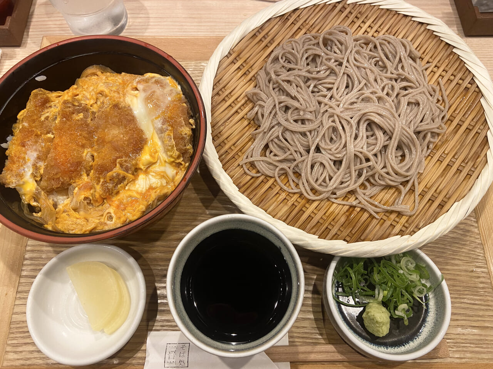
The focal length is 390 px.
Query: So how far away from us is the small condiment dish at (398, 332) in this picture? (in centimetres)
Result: 25.1 cm
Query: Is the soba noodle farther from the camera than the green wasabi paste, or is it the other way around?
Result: the soba noodle
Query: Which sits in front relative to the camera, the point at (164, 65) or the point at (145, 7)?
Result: the point at (164, 65)
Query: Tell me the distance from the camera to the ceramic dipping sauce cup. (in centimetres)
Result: 25.2 cm
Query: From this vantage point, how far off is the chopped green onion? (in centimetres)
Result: 25.6 cm
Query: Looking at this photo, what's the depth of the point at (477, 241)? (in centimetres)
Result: 28.7 cm
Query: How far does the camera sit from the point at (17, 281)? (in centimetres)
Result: 26.9 cm
